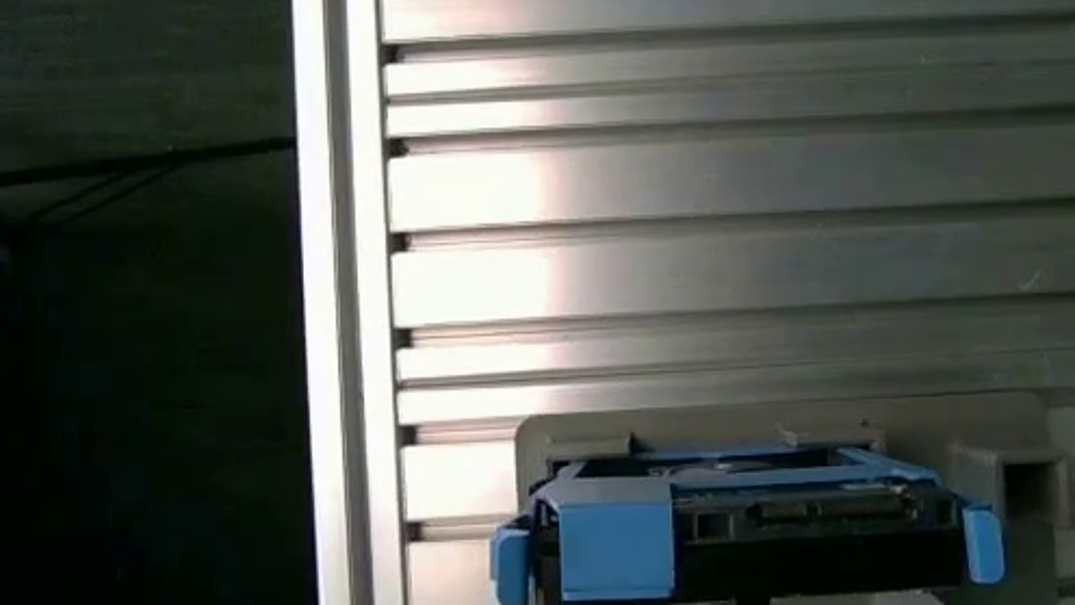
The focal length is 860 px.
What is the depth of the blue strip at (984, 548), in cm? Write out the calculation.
Physical size ≈ 1.7 cm
Endpoints: (980, 507), (988, 582)
Size in pixels = √((988 − 980)² + (582 − 507)²) = 75 px
Depth = focal length × physical size ÷ size in pixels = 860 × 1.7 ÷ 75 = 19.5 cm
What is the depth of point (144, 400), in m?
1.130
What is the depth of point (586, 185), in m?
0.354
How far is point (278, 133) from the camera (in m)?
1.131
